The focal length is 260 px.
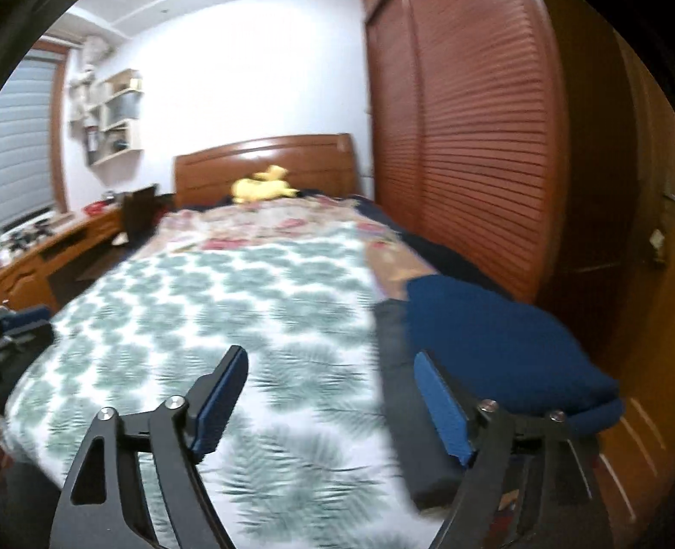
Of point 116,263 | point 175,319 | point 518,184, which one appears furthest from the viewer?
point 116,263

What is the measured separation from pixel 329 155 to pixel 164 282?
5.097 feet

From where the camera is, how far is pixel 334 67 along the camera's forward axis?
65.42 inches

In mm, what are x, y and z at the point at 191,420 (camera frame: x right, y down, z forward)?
(-44, 45, 63)

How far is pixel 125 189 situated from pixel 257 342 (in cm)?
235.8

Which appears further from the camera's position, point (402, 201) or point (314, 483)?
point (402, 201)

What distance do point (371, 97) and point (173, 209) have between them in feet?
5.457

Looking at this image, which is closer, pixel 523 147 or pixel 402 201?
pixel 523 147

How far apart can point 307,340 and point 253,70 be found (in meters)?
2.166

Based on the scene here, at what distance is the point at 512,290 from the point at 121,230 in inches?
94.43

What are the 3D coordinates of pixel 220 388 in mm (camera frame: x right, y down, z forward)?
(-41, 40, 80)

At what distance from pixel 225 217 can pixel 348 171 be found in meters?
0.992

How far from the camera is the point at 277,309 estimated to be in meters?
0.601

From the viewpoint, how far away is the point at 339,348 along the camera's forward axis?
1.535 ft

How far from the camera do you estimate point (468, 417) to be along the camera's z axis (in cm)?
6.7

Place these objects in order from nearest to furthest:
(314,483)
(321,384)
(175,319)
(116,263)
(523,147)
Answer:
(314,483) < (321,384) < (523,147) < (175,319) < (116,263)

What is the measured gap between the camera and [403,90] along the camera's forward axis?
1.028m

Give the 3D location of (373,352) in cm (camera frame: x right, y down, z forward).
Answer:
(6.4, 13.7, 44.7)

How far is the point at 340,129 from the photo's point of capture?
1.894 metres

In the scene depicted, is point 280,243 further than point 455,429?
Yes

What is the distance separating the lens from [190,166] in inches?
68.90

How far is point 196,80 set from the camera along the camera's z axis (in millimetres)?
1505

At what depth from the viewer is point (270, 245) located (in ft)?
3.384
